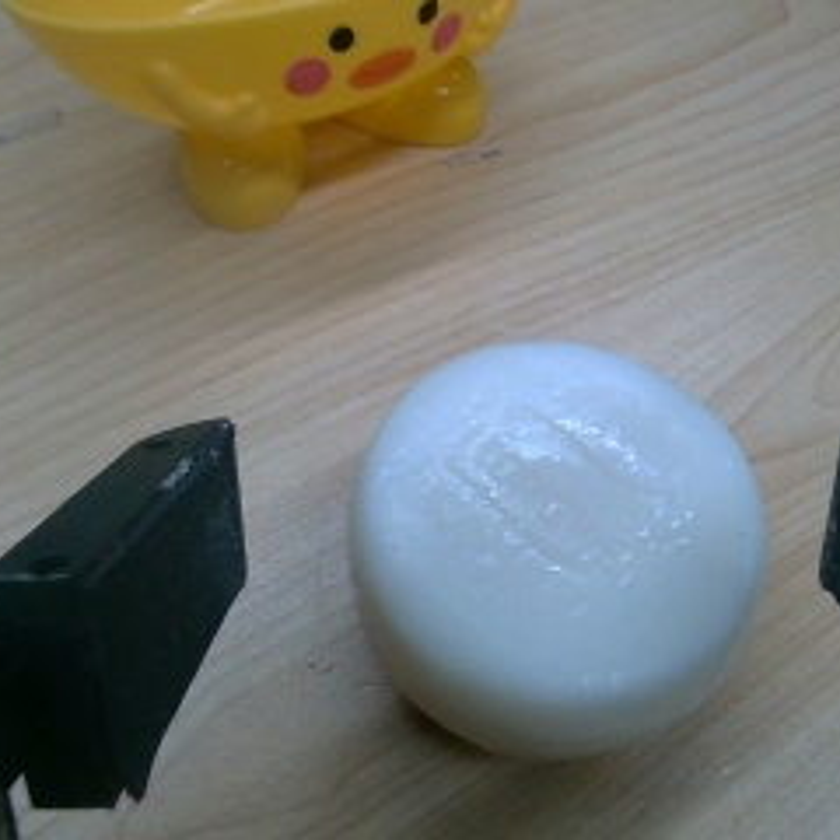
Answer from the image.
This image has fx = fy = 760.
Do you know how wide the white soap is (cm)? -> roughly 6.2 cm
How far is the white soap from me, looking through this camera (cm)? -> roughly 11.0 cm
